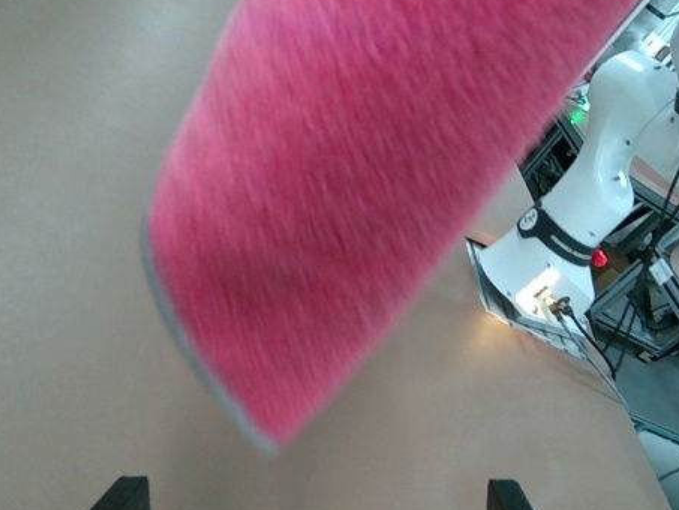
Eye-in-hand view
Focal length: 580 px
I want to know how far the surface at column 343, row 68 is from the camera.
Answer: 14.9 centimeters.
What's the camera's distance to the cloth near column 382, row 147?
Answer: 15.5 centimeters.
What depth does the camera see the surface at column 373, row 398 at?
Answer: 62.8 centimeters.
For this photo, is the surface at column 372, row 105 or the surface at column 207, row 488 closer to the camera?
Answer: The surface at column 372, row 105.
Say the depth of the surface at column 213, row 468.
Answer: 47.1 centimeters.
